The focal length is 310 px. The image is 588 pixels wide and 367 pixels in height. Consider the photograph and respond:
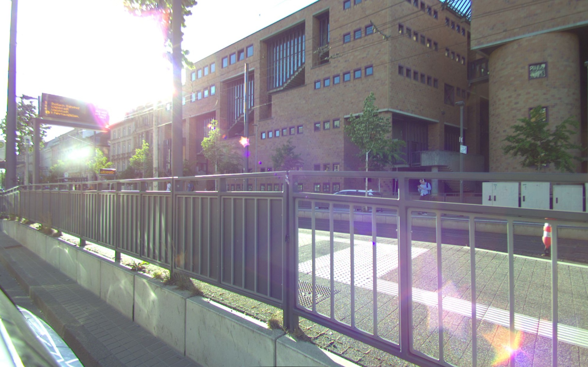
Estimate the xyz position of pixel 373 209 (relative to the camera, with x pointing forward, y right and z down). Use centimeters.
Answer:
(1518, 415, 130)

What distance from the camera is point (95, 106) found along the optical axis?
9.01m

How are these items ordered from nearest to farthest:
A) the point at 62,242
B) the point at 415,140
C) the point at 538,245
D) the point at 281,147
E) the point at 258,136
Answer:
1. the point at 62,242
2. the point at 538,245
3. the point at 415,140
4. the point at 281,147
5. the point at 258,136

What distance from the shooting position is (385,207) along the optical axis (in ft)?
48.7

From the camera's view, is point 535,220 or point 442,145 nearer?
point 535,220

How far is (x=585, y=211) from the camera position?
10.1 metres

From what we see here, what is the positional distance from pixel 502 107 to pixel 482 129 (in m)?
18.7

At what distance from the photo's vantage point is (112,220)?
3.83m

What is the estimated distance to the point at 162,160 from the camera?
55776 millimetres

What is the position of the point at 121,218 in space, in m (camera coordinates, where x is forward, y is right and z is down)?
(3.67, -2.02, 0.42)

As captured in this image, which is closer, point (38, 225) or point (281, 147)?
point (38, 225)

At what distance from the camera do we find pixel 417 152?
32102 mm

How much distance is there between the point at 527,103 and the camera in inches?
920

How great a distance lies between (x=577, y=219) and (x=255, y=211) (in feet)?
42.9

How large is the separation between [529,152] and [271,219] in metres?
17.5

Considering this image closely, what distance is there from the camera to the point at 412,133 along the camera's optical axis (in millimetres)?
31698

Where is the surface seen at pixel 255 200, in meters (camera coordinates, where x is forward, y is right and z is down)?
(20.64, -2.26, 1.19)

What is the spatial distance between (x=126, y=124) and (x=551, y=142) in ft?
234

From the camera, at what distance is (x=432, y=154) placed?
96.3 ft

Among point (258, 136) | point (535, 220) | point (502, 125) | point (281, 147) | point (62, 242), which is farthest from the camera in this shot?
point (258, 136)

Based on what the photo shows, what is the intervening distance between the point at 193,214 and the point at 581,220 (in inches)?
660

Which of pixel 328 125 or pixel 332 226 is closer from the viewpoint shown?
pixel 332 226

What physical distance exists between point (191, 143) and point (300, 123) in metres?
23.7
